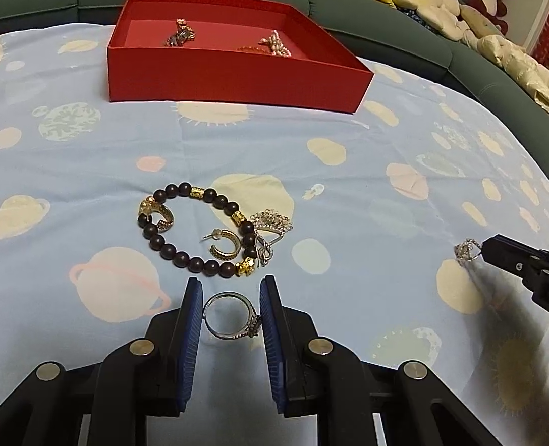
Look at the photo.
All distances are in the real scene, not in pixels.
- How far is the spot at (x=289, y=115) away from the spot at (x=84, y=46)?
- 0.25 m
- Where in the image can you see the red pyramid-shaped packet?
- not found
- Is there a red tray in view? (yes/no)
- yes
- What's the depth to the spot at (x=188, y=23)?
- 0.36 m
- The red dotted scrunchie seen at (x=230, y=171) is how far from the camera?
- not found
